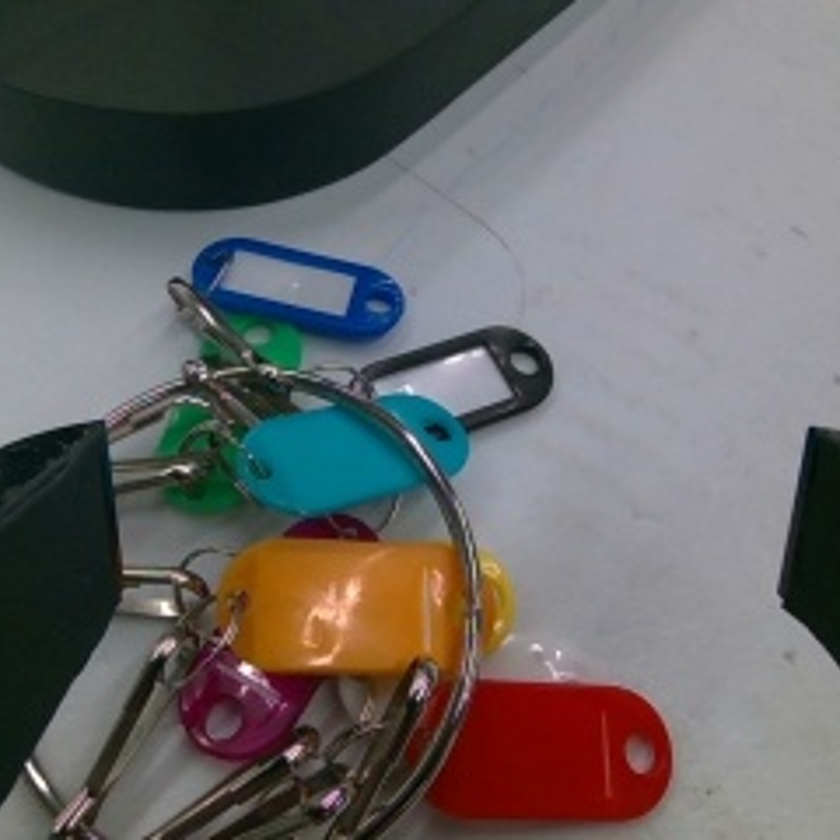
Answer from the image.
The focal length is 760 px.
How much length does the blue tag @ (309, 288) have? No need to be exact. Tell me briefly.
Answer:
It measures roughly 5 cm.
